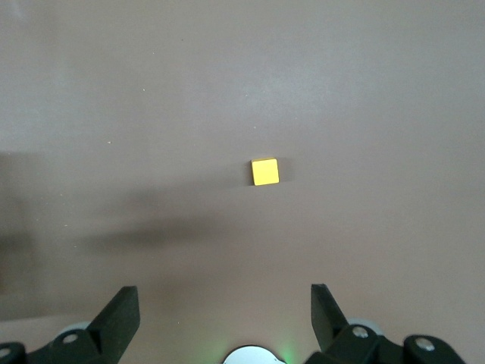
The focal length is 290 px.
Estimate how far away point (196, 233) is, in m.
0.67
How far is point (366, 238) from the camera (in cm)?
67.6
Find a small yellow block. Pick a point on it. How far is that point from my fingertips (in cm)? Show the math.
Where the fingertips would meet: at (225, 290), depth ~ 16.4 cm
Small yellow block: at (265, 168), depth ~ 61.2 cm
Ahead = object depth - fingertip depth = 61.2 - 16.4 = 44.8 cm
Right of the fingertips ~ 5.5 cm
Down from the fingertips ~ -9.0 cm
Total distance = sqrt(ahead**2 + right**2 + down**2) = sqrt(44.8**2 + 5.5**2 + (-9.0)**2) = 46.0 cm
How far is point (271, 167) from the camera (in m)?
0.61
